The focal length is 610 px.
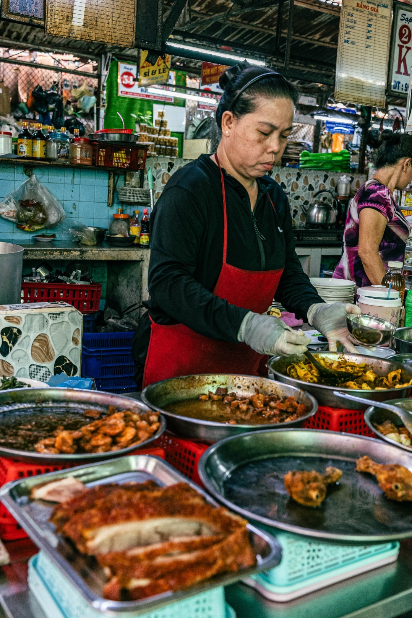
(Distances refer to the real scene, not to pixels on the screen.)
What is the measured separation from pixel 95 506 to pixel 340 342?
1561mm

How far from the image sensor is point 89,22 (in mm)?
3960

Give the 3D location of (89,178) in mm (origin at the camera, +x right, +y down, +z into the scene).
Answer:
(-1186, -1329, 6136)

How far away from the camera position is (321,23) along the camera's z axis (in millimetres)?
8802

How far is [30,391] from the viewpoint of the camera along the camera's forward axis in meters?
1.66

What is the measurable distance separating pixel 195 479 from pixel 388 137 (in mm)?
3231

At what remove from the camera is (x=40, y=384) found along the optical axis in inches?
81.3

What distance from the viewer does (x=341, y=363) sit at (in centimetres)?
209

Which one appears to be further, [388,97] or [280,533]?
[388,97]

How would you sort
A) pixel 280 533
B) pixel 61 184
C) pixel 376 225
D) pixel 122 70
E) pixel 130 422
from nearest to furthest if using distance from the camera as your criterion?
pixel 280 533 → pixel 130 422 → pixel 376 225 → pixel 61 184 → pixel 122 70

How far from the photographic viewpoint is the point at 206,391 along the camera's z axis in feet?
6.22

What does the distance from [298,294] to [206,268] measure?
1.74 ft

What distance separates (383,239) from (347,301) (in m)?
0.60

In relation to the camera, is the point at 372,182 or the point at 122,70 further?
the point at 122,70

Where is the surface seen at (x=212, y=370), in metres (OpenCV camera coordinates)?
(0.03, 0.24, 2.40)

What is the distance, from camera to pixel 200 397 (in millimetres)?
1863

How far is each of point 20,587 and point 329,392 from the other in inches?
36.6

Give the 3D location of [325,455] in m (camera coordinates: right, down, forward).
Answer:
(0.29, 0.36, 1.50)

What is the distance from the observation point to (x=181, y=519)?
102 cm

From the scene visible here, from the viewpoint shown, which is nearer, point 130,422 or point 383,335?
point 130,422

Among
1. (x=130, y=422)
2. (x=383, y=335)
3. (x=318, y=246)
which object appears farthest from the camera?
(x=318, y=246)

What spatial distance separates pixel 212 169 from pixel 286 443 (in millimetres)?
1273

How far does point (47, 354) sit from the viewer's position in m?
3.21
